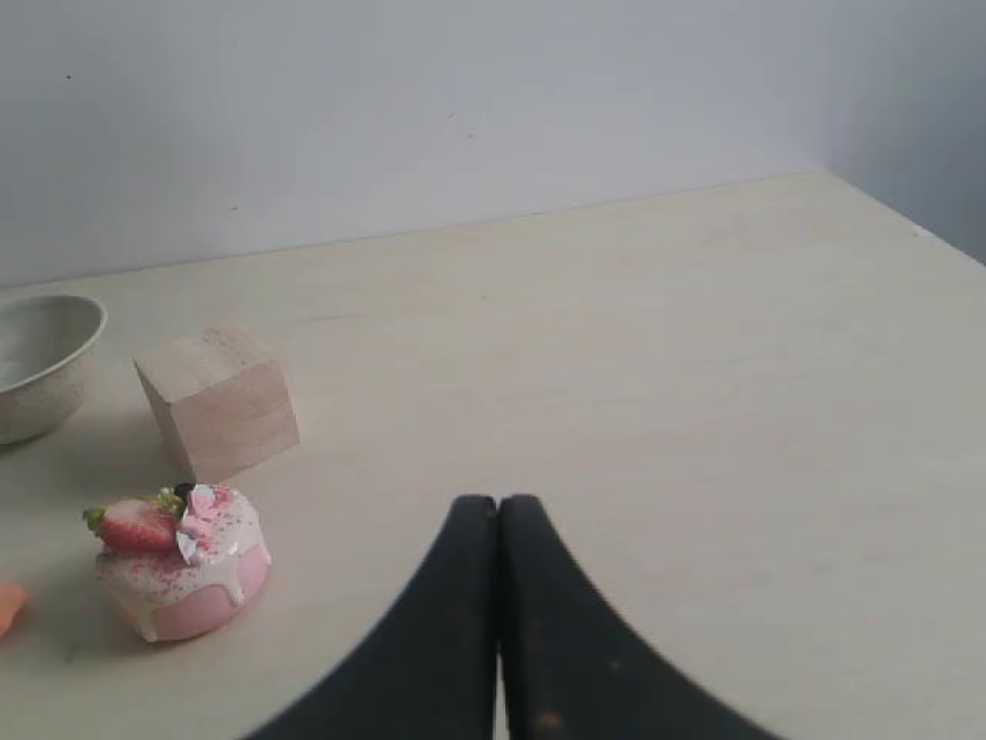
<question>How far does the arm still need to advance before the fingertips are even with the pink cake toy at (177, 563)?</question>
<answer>About 16.1 cm.</answer>
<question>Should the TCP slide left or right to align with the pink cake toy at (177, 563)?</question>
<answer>Left.</answer>
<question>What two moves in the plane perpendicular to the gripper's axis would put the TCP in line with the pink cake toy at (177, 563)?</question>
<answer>12.7 cm left, 12.1 cm down.</answer>
